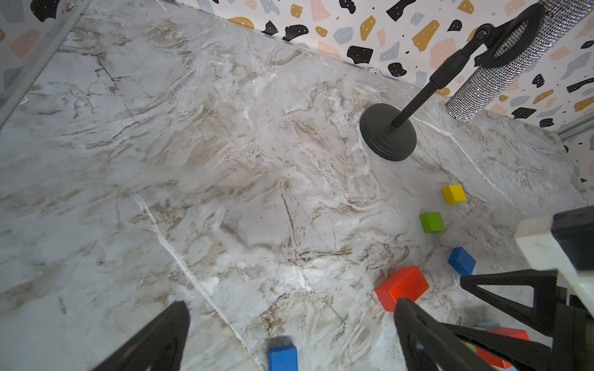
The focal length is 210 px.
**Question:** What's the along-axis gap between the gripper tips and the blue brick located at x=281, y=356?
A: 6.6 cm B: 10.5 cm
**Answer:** A

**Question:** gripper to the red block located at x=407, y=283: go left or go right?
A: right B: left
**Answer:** A

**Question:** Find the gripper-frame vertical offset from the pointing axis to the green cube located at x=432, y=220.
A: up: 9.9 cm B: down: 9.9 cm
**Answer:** B

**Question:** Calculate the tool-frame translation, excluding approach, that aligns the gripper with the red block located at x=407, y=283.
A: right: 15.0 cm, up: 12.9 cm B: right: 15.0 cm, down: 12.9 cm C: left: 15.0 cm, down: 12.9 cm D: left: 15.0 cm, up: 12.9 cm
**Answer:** B

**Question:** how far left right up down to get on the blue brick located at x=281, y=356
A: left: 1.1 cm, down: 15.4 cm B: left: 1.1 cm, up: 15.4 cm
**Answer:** A

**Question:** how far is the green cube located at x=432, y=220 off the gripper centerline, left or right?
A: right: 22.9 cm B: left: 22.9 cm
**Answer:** A

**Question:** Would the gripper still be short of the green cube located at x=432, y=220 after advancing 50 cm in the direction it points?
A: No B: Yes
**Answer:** A

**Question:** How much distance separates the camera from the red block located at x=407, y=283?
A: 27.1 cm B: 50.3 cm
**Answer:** A

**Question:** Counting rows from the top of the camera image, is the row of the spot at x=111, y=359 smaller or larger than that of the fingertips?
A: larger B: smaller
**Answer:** A

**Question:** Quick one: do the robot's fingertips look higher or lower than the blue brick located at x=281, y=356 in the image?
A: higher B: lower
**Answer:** A

